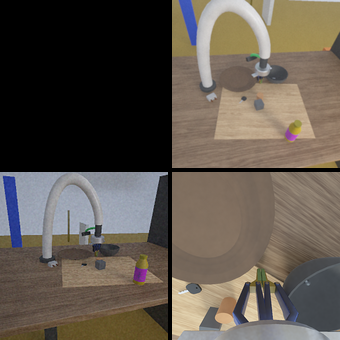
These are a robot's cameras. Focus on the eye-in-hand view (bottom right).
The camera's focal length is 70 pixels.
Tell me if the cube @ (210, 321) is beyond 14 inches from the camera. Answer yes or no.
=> no
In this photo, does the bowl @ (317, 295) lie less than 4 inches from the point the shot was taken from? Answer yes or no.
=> no
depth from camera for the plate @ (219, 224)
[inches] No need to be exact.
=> approx. 4 inches
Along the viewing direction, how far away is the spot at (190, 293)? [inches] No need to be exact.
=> approx. 7 inches
